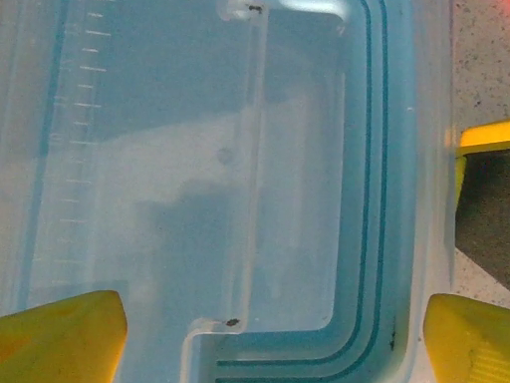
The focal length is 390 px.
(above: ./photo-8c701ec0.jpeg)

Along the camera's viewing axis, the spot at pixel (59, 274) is 0.211 m out.
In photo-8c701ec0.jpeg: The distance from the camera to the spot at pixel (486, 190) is 0.135 m.
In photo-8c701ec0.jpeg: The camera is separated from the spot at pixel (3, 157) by 0.214 m.
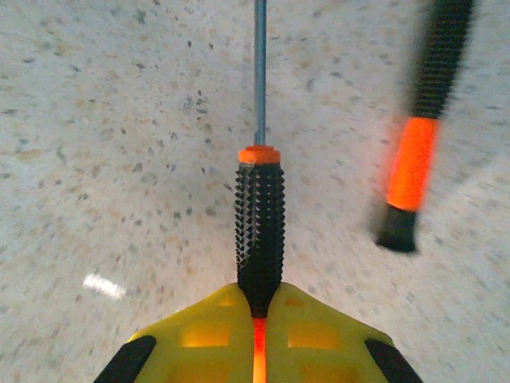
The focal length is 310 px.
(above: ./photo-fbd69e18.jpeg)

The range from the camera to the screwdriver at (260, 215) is 0.086 m.
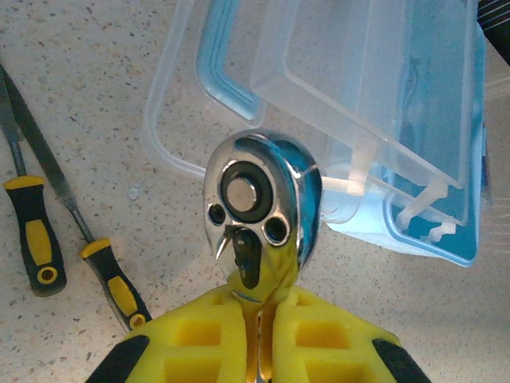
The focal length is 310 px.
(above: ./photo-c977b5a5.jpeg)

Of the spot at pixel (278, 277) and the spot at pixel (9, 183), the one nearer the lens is the spot at pixel (278, 277).
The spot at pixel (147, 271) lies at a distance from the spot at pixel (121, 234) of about 0.028 m.
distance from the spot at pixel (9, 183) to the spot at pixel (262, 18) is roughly 0.218 m
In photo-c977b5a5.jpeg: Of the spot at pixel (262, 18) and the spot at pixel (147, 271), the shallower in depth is the spot at pixel (147, 271).
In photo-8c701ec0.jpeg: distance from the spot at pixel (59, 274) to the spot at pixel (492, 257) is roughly 0.204 m
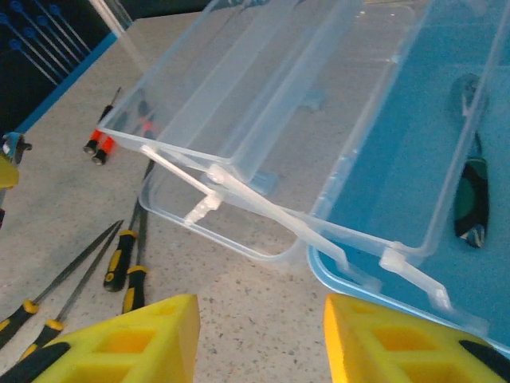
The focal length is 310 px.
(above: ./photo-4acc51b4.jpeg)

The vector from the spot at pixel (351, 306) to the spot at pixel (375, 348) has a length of 0.019 m.
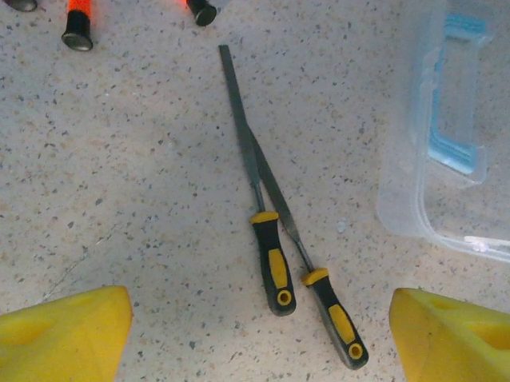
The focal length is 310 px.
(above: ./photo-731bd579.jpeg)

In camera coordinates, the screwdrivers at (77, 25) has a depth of 0.175 m.
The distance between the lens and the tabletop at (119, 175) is 0.180 m.
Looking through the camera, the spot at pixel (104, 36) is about 0.191 m away.
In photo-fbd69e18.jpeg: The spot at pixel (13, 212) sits 0.111 m from the camera.
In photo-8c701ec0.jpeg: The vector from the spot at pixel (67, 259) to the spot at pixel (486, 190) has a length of 0.202 m.
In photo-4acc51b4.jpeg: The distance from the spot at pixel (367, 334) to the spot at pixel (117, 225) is 0.325 m.
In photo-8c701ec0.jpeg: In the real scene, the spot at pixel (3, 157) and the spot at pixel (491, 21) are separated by 0.335 m, point to point.
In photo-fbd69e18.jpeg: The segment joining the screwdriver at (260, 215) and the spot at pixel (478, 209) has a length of 0.098 m.
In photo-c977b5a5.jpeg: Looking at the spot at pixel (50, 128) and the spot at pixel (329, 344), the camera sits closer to the spot at pixel (329, 344).
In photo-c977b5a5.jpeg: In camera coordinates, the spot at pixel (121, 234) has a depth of 0.185 m.
